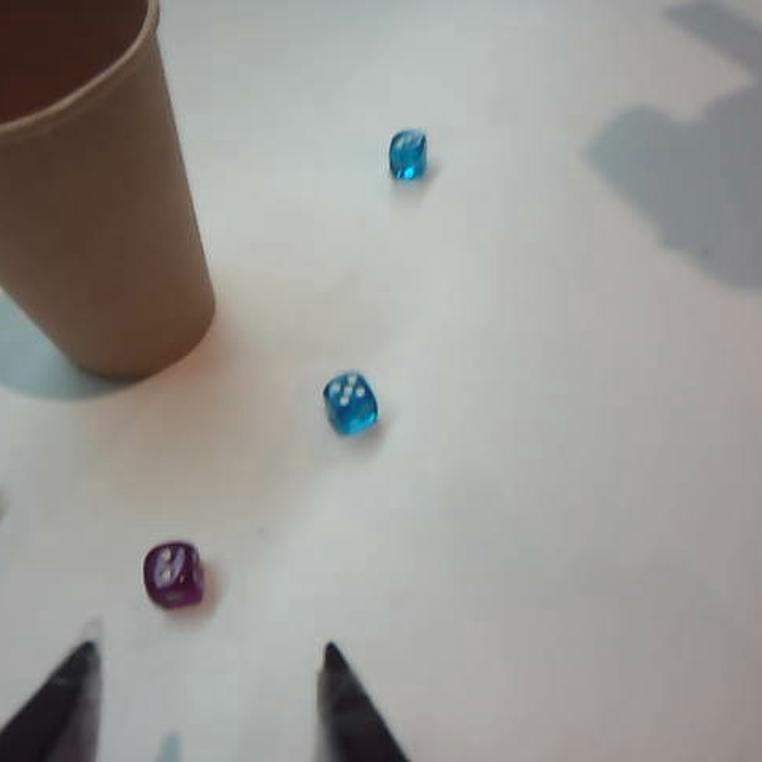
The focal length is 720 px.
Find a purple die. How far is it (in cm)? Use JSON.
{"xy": [173, 575], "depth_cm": 17.0}
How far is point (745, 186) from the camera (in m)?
0.220
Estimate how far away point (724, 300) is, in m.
0.198
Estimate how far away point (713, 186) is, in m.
0.223
